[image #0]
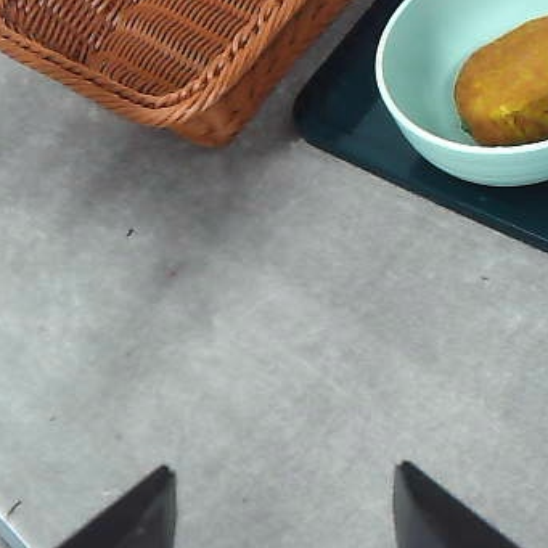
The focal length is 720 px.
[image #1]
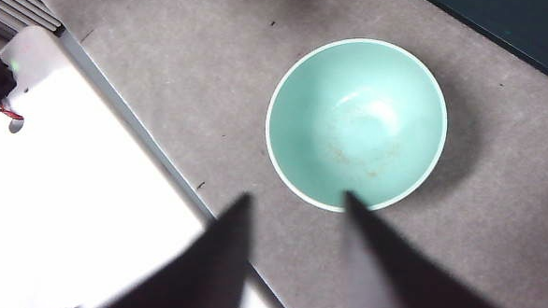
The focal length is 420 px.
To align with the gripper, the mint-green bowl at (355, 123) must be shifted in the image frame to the left.
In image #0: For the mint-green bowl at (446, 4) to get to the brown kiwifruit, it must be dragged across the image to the right.
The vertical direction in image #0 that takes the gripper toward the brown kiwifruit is up.
